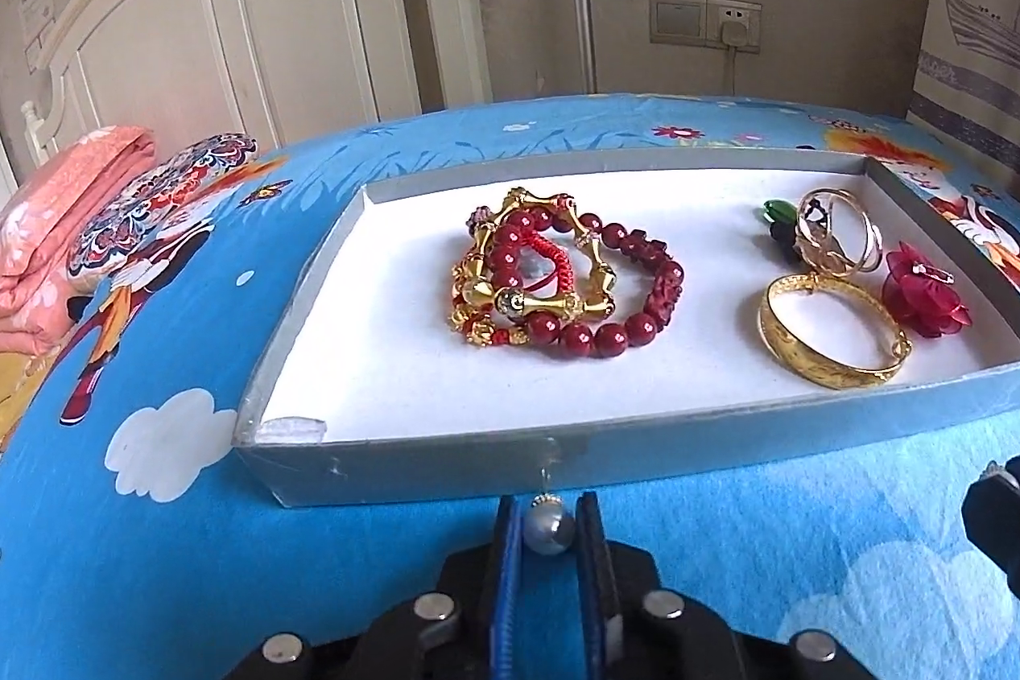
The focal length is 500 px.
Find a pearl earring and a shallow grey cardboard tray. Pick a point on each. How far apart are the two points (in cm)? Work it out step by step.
Pearl earring: pixel (548, 529), depth ≈ 12.0 cm
Shallow grey cardboard tray: pixel (404, 472), depth ≈ 12.5 cm
Offset across the image ≈ 4.0 cm
Depth offset = 12.5 − 12.0 = 0.5 cm
Total distance = √(offset across the image² + depth offset²) = √(4.0² + 0.5²) = 4.0 cm
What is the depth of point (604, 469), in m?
0.130
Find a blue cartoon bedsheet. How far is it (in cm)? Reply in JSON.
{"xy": [150, 587], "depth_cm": 11.9}
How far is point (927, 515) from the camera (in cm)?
11.7
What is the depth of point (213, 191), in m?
0.359
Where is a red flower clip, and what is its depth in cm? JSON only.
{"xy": [924, 291], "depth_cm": 15.2}
